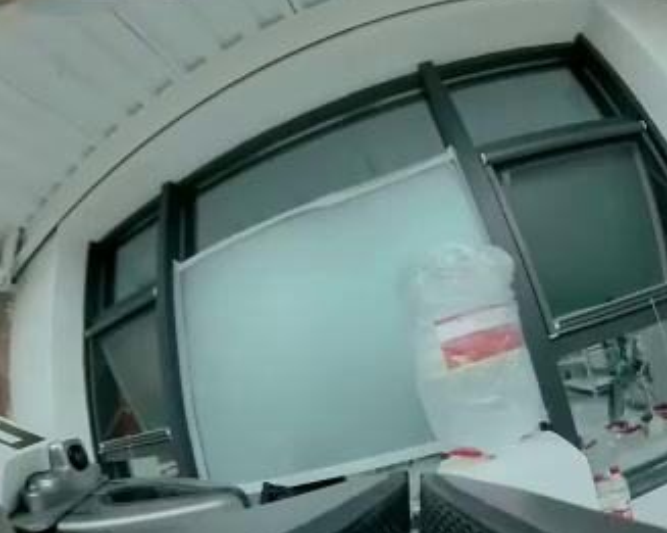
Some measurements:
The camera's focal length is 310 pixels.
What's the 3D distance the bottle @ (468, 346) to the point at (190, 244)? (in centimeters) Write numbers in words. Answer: two hundred centimetres
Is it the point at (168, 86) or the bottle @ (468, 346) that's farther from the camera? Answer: the point at (168, 86)
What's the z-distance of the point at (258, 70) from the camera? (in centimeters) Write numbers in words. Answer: one hundred seventy-two centimetres
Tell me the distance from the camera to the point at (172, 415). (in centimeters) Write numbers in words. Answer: one hundred fifty-five centimetres
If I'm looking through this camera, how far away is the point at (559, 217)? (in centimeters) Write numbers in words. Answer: one hundred twenty-three centimetres
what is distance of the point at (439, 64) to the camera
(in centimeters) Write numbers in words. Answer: one hundred sixty-seven centimetres
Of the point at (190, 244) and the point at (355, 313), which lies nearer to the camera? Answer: the point at (355, 313)
